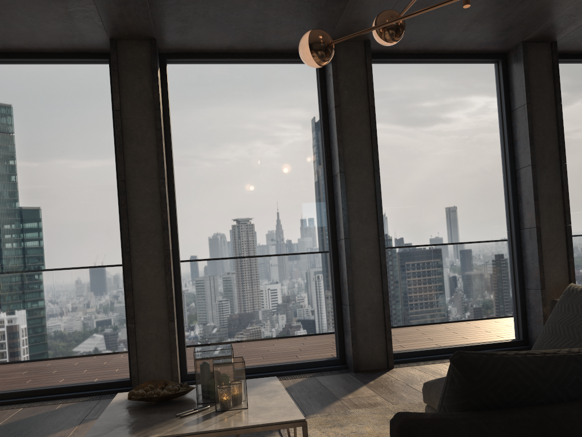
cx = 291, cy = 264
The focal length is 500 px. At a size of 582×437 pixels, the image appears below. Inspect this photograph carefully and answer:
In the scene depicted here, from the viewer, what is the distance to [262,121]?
15.5ft

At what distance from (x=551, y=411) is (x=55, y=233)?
172 inches

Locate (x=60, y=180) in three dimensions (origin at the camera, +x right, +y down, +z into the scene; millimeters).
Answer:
(-2027, -737, 4415)

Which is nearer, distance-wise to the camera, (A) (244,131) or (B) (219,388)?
(B) (219,388)

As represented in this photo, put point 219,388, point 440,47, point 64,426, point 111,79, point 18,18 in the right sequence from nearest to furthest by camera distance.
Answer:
1. point 219,388
2. point 64,426
3. point 18,18
4. point 111,79
5. point 440,47

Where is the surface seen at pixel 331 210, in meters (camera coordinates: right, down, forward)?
(0.39, -0.52, 4.77)

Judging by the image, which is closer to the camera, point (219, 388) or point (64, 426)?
point (219, 388)

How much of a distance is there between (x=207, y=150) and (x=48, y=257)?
1.69m

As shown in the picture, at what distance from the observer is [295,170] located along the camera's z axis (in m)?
4.76

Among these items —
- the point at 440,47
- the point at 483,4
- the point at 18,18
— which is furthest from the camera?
the point at 440,47

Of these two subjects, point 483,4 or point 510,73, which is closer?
point 483,4

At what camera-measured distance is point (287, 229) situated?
4.74 m

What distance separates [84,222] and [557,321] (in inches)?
148

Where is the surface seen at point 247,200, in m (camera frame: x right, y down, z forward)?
(-0.41, -0.60, 4.68)

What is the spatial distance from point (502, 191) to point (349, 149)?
1724mm

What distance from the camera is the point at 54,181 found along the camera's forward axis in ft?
14.5

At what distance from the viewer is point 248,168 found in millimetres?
4692

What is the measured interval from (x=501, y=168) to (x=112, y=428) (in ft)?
14.7

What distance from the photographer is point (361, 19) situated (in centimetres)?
420

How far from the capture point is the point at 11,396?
168 inches

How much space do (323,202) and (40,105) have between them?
266cm

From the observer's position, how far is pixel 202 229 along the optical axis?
4605 millimetres

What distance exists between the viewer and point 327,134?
4.78 metres
